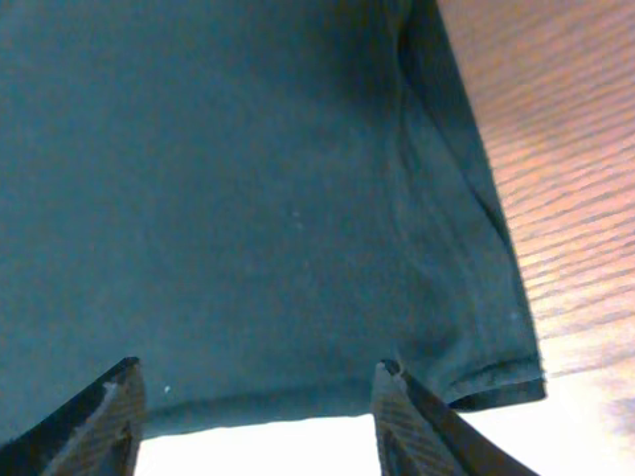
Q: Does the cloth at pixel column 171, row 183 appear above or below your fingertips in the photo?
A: above
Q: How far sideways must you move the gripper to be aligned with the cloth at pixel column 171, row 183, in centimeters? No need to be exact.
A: left: 5
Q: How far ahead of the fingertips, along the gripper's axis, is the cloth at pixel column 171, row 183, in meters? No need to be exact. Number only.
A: 0.14
